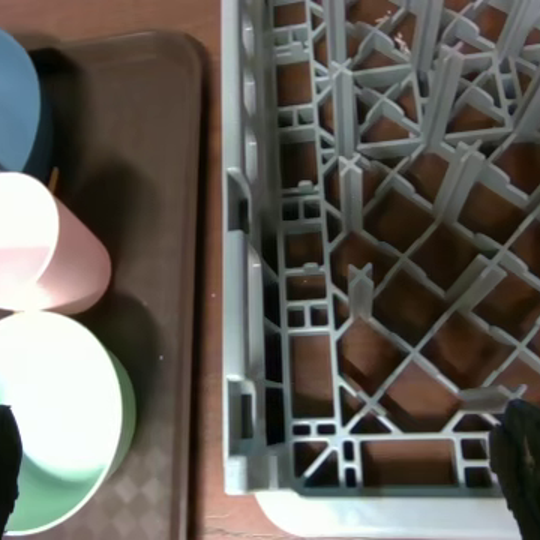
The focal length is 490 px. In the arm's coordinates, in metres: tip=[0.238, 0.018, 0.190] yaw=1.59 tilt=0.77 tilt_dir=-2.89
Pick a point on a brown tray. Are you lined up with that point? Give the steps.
Brown tray: pixel (122, 81)
Where the gripper would land, going straight down: (323, 434)
Offset right in the image ≈ -0.147 m
Offset up in the image ≈ 0.260 m
Image right, in the arm's axes = (cos(yaw), sin(yaw)) = (cos(1.59), sin(1.59)) = (-0.019, 1.000)
Image up, in the arm's axes = (-sin(yaw), cos(yaw)) = (-1.000, -0.019)
Move = offset right · image right + offset up · image up = -0.147 · (-0.019, 1.000) + 0.260 · (-1.000, -0.019) = (-0.257, -0.152) m
Goal = tip + move = (0.238, 0.018) + (-0.257, -0.152) = (-0.019, -0.134) m
Length of the move = √((-0.257)² + (-0.152)²) = 0.299 m
Lined up (within 0.02 m)? 0.299 ≥ 0.02, so no
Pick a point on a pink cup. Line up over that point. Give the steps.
Pink cup: pixel (21, 260)
Where the gripper would land, going straight down: (323, 434)
Offset right in the image ≈ -0.176 m
Offset up in the image ≈ 0.099 m
Image right, in the arm's axes = (cos(yaw), sin(yaw)) = (cos(1.59), sin(1.59)) = (-0.019, 1.000)
Image up, in the arm's axes = (-sin(yaw), cos(yaw)) = (-1.000, -0.019)
Move = offset right · image right + offset up · image up = -0.176 · (-0.019, 1.000) + 0.099 · (-1.000, -0.019) = (-0.096, -0.178) m
Goal = tip + move = (0.238, 0.018) + (-0.096, -0.178) = (0.142, -0.160) m
Length of the move = √((-0.096)² + (-0.178)²) = 0.202 m
Lined up to begin with (within 0.02 m)? 0.202 ≥ 0.02, so no
